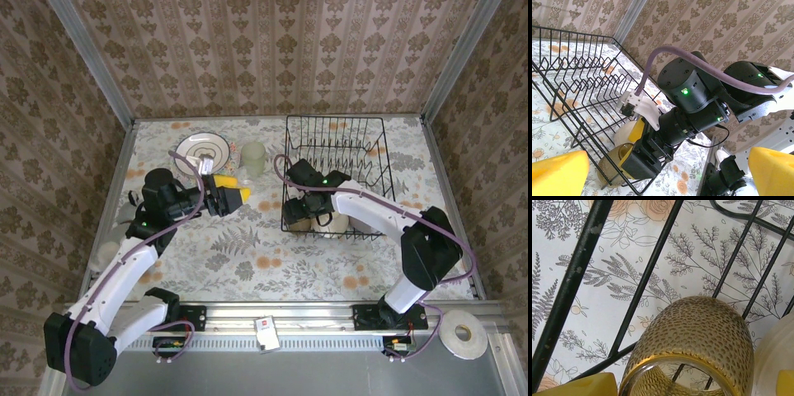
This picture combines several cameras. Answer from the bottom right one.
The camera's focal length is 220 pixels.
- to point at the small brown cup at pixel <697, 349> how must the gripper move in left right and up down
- 0.0 cm right and 1.5 cm up
